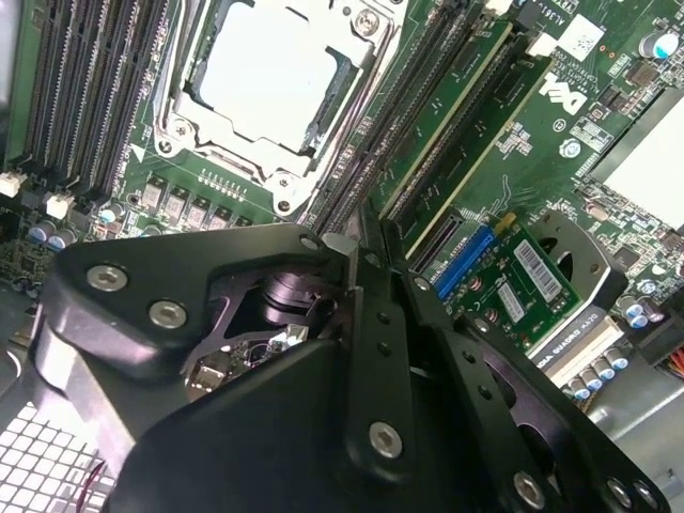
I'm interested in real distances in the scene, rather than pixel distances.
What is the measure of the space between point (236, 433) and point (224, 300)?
39mm

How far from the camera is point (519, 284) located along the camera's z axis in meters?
0.157

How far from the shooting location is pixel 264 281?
112 mm

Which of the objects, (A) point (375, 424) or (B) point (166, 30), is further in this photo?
(B) point (166, 30)

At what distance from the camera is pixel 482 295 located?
0.175 metres

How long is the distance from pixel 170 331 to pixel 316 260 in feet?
0.167

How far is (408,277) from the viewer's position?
13.3 centimetres

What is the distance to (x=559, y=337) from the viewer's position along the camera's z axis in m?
0.138

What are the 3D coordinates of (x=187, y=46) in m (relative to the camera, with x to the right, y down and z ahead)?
(-0.057, -0.077, 0.156)

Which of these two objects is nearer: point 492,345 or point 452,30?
point 492,345

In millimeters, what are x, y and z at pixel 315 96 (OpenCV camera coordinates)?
(-9, -60, 162)

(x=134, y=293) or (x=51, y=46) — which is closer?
(x=134, y=293)

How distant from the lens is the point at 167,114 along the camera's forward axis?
0.561 feet

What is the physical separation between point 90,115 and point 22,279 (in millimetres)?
106

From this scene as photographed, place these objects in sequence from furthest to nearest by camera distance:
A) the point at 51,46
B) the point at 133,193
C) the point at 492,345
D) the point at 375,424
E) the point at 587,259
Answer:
the point at 133,193 → the point at 51,46 → the point at 587,259 → the point at 492,345 → the point at 375,424

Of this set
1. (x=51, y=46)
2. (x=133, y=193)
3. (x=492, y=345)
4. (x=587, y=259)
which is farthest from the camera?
(x=133, y=193)

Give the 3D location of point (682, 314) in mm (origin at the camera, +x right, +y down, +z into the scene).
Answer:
(165, 30, 202)

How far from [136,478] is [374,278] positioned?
0.078 metres

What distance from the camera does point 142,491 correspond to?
0.166ft

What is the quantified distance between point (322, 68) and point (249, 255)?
9.1 centimetres

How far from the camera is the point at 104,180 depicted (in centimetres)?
18.4

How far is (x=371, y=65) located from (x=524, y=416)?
0.128 meters

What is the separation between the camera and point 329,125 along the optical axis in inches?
6.68
